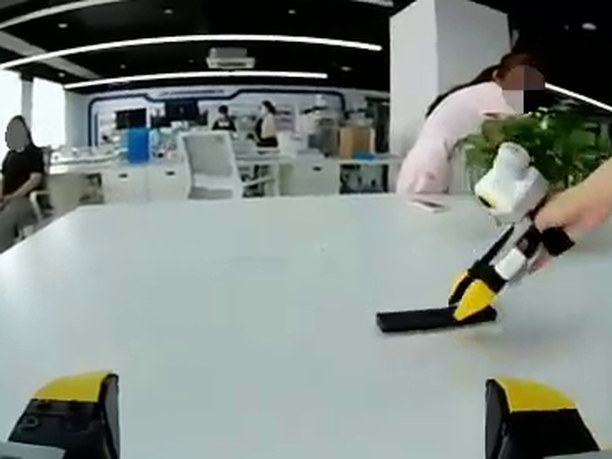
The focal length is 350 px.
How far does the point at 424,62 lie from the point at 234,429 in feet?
11.153

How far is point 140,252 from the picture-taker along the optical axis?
2.064 feet

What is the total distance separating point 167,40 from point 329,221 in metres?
4.460

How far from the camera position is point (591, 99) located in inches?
136.75

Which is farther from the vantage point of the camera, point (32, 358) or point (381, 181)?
point (381, 181)

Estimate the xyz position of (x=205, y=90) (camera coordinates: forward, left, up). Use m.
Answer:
(4.616, 1.437, 1.957)

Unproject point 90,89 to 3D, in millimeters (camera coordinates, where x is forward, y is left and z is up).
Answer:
(4400, 3346, 2105)

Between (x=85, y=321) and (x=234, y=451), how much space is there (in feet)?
0.904

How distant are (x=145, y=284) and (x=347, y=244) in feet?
1.274

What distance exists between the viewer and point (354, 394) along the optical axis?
28.6cm

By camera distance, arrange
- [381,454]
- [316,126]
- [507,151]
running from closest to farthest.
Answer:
[381,454] < [507,151] < [316,126]

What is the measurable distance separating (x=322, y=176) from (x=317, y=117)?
1042 mm

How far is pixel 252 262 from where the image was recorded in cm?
59.6

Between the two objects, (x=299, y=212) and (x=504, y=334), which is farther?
(x=299, y=212)

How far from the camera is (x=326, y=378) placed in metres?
0.310

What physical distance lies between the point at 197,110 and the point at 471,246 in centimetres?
465.8

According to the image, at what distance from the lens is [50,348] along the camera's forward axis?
30.6 cm

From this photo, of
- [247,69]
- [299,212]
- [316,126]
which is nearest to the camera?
[299,212]

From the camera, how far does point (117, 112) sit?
4412 millimetres

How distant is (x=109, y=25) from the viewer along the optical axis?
3371mm

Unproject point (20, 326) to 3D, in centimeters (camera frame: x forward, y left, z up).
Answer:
(33.1, 36.5, -13.2)

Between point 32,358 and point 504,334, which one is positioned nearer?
point 32,358

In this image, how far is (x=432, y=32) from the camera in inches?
106.14
